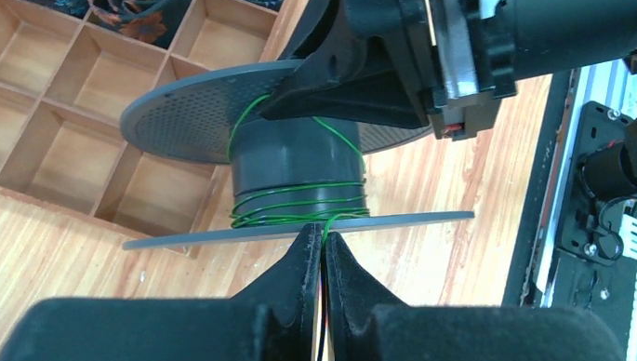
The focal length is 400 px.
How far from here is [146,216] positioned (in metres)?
0.388

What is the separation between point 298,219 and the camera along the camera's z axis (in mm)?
208

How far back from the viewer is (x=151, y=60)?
1.339 ft

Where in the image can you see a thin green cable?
(295,207)

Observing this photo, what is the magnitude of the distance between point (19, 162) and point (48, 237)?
0.073m

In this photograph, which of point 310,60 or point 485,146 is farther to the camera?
point 485,146

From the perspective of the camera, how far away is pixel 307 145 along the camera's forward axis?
0.209 meters

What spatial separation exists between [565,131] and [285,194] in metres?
0.441

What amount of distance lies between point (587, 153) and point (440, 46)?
0.492 meters

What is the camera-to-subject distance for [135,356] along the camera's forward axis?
31mm

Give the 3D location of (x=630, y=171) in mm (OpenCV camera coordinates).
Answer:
(324, -9, 407)

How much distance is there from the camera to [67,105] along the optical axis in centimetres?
35.9

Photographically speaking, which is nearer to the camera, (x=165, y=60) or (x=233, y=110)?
(x=233, y=110)

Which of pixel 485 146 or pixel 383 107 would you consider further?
pixel 485 146

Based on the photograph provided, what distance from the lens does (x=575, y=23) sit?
10.2cm

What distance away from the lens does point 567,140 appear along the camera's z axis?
0.488 m

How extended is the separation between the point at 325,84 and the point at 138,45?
12.55 inches

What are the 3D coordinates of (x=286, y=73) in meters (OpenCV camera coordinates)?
(-0.013, -0.043, 0.163)
